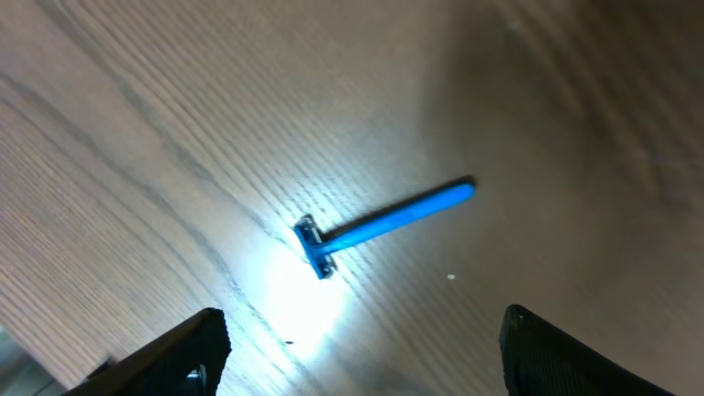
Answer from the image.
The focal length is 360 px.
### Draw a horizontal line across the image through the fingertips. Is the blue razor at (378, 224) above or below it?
above

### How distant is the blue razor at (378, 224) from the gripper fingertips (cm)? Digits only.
13.3

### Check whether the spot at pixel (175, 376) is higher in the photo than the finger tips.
no

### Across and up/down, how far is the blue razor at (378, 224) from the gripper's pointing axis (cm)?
1.5 right, then 4.2 down

